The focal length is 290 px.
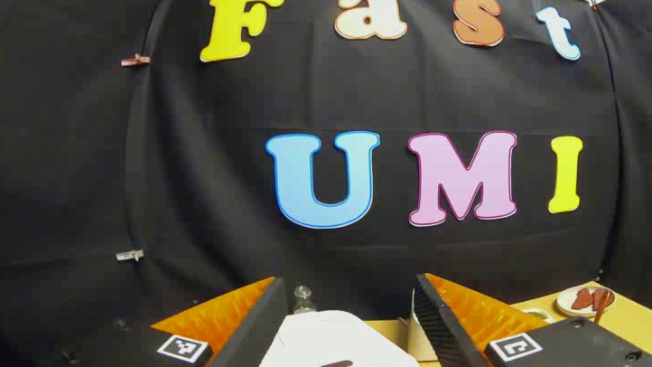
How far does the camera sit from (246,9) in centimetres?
81.9

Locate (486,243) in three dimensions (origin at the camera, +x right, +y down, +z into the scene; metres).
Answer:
(0.507, 0.236, 0.813)

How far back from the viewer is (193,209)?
0.869 m

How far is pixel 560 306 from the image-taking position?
1.904 ft

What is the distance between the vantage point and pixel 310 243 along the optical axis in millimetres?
855

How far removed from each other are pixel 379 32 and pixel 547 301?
114.7 cm

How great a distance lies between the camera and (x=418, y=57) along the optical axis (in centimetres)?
78.8

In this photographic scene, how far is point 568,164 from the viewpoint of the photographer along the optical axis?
2.496ft

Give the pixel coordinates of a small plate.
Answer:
(583, 301)

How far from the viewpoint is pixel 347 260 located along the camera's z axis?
852mm

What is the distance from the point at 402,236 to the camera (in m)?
0.835

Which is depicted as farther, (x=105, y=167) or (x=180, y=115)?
(x=180, y=115)

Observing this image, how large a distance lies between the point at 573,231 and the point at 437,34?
0.969m

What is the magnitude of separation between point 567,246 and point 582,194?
22.9 centimetres

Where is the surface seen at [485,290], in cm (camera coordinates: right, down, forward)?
(53.0, 43.7, 82.2)

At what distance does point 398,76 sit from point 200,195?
750 millimetres
